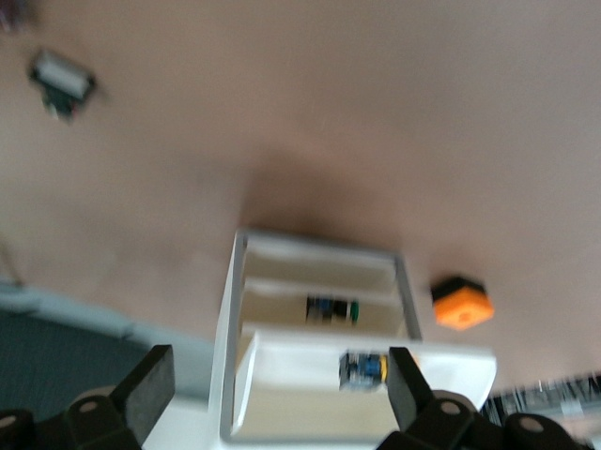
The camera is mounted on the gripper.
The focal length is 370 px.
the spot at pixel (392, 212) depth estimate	534 mm
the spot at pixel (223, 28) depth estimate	332 mm
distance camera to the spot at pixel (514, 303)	763 mm
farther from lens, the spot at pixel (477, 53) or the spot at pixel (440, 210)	the spot at pixel (440, 210)
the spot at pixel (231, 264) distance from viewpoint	540 mm
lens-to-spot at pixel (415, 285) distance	704 mm
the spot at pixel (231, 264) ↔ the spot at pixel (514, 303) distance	604 mm
